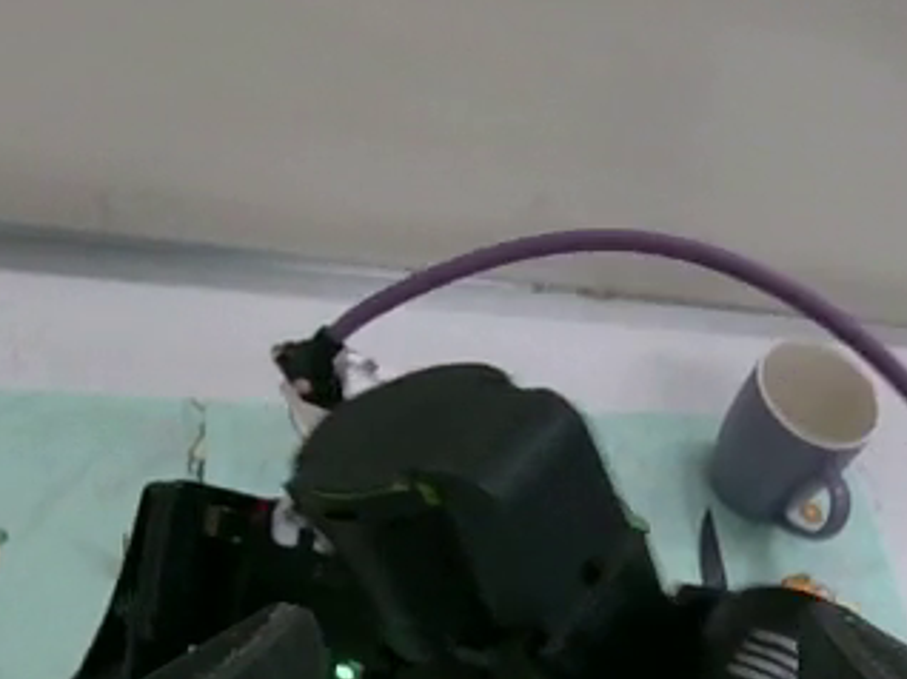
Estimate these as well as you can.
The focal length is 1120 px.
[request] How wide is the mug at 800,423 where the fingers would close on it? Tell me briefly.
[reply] For the mug at 800,423, the width is 8.3 centimeters.
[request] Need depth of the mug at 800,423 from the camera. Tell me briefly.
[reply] The distance from the camera to the mug at 800,423 is 69.8 centimeters.
